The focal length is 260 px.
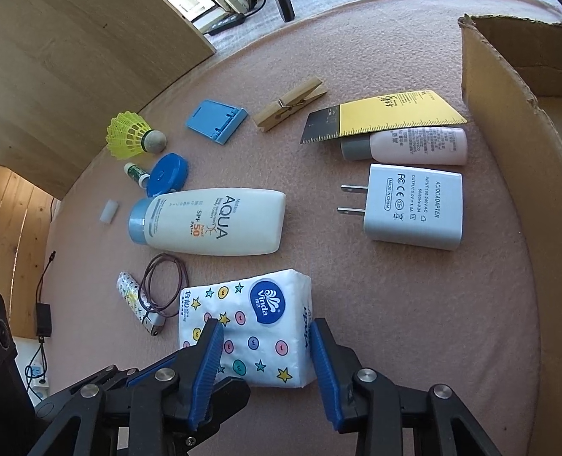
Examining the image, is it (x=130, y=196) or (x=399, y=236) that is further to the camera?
(x=130, y=196)

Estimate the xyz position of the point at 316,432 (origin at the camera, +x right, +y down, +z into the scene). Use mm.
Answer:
(22, 110, 109)

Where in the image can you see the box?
(525, 177)

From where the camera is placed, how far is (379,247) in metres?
0.128

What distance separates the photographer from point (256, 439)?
0.121 meters

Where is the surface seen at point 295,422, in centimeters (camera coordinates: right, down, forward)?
(1.0, 10.8, 11.6)

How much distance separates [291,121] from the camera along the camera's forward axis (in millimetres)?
183

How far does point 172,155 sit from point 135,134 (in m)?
0.076

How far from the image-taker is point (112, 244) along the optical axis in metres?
0.263

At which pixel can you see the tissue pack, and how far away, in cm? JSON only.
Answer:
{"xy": [259, 324], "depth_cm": 10.9}

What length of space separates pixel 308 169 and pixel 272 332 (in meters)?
0.102

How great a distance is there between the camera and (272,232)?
0.468ft

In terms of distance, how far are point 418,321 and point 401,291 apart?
0.018 meters

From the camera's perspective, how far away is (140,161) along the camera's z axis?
0.284 metres

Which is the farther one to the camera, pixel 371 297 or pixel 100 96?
pixel 100 96

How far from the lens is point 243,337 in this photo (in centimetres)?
11.1

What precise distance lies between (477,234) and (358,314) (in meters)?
0.076

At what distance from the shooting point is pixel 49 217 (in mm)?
514

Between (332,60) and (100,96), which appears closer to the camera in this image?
(332,60)
